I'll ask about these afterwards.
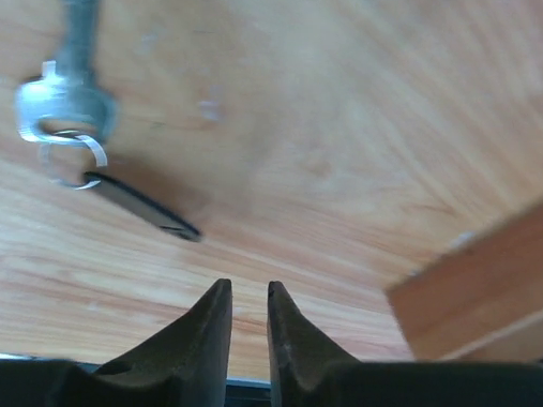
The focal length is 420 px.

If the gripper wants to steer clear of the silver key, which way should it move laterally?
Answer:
right
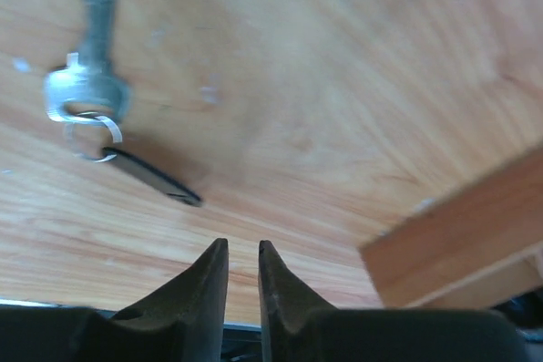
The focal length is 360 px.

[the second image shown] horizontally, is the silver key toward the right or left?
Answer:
left
